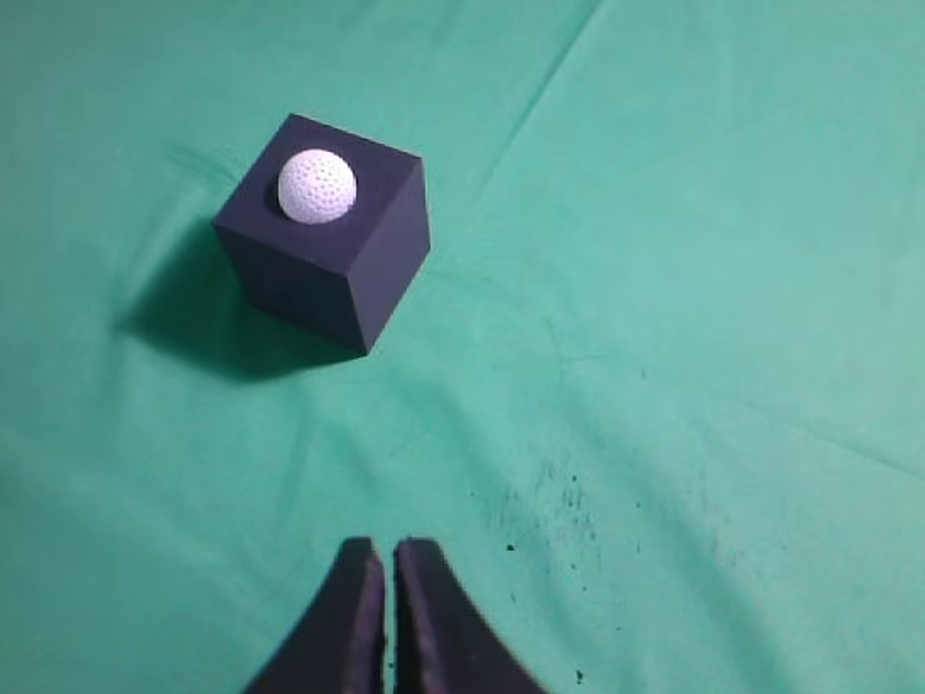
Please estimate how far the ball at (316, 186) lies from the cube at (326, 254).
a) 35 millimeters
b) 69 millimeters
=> a
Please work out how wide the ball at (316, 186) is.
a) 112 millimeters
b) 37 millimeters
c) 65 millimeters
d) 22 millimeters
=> b
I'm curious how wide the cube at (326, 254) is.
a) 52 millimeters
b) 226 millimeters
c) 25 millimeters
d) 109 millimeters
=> d
